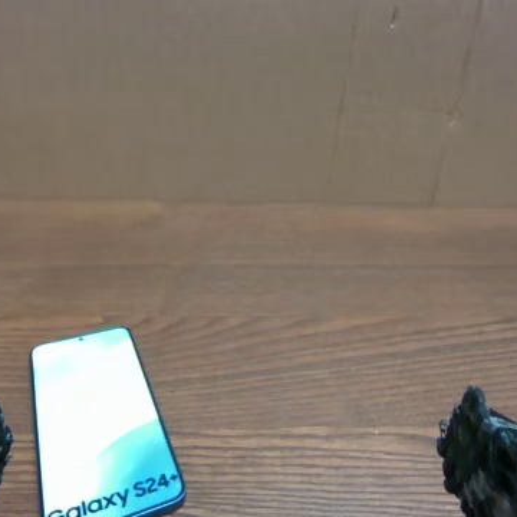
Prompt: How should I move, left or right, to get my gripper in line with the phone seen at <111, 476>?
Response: It's left for the phone seen at <111, 476>.

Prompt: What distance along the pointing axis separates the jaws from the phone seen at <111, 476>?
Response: Something like 10.8cm.

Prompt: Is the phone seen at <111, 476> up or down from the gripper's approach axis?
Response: Shift down.

